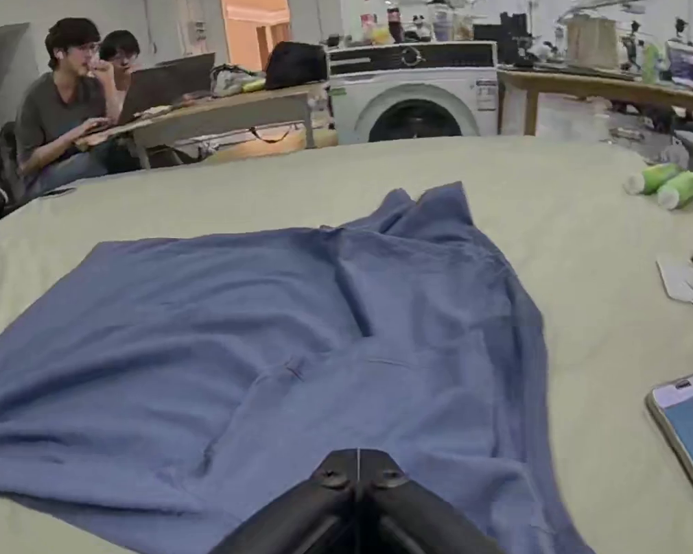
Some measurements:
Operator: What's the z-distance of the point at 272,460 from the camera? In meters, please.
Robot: About 0.225 m
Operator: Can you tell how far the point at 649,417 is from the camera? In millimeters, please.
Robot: About 214 mm
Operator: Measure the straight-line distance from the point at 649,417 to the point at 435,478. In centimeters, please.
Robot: About 17.1 cm
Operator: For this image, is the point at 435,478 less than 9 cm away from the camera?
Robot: No
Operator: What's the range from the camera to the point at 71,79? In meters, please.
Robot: About 1.258 m
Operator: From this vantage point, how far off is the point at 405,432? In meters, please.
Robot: About 0.225 m
